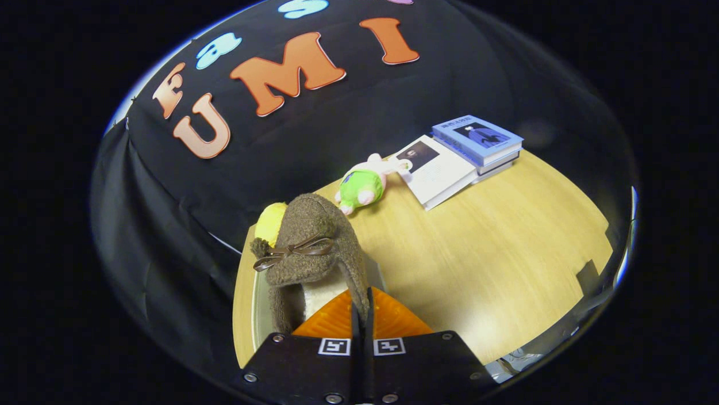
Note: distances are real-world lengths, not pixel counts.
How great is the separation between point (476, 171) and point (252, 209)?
907 mm

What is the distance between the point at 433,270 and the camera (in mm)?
322

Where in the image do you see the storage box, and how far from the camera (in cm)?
(258, 306), 22.6 cm

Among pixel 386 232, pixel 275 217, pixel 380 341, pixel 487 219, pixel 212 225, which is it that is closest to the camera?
pixel 380 341

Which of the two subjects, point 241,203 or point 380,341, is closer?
point 380,341

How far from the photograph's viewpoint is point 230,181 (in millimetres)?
683

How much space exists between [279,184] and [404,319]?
781 mm

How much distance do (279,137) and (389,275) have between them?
0.64 meters

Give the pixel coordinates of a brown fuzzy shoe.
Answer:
(312, 243)

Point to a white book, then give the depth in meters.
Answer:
[435, 168], 0.460 meters

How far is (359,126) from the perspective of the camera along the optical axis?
2.160 ft

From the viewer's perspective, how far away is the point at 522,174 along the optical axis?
369 millimetres

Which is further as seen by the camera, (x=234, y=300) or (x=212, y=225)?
(x=212, y=225)

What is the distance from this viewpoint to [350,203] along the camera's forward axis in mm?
497

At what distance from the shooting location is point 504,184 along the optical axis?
0.38m

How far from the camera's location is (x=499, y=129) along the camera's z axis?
0.39m

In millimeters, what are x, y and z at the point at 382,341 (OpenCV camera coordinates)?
(10, 70, 61)

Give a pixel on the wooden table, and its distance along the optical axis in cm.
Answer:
[496,255], 27.6 cm

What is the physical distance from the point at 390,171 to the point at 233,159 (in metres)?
0.62

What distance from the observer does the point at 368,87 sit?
1.837 ft

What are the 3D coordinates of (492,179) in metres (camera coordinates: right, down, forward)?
(0.356, -0.076, 0.411)
